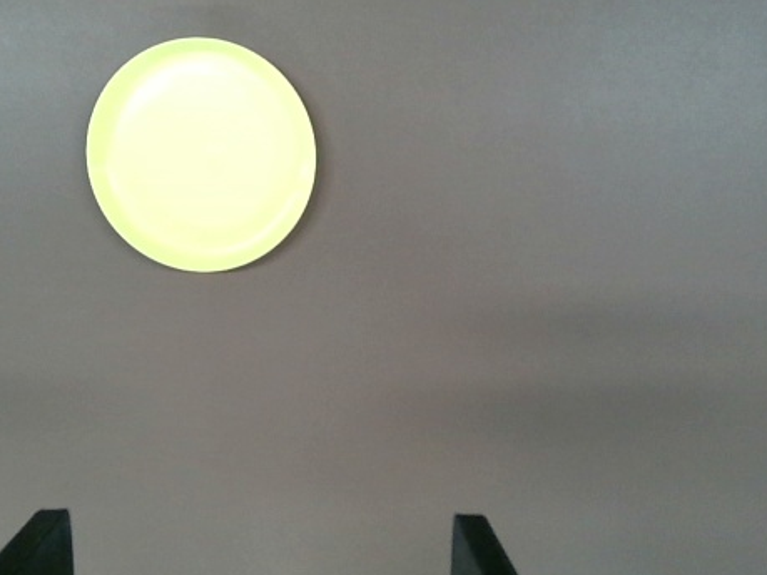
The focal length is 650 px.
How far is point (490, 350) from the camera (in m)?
0.567
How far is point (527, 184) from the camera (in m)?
0.537
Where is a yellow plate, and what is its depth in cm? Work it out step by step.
Position in the image: (201, 141)
Opposite edges: (201, 39), (201, 271)
Size in pixels = 271 − 39 = 232 px
True size ≈ 18.6 cm
Distance from the camera = focal length × true size / size in pixels = 650 × 18.6 / 232 = 52.1 cm
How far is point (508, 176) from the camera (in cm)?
53.6
